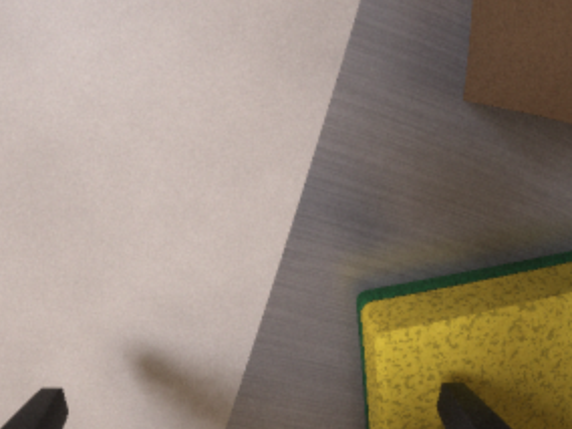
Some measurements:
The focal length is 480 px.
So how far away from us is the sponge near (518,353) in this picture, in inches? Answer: roughly 4 in
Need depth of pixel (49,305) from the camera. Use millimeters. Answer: roughly 123 mm
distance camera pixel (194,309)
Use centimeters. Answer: roughly 13 cm
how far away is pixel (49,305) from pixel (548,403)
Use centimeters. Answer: roughly 14 cm
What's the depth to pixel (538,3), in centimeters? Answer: roughly 8 cm
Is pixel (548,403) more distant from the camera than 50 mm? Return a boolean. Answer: true
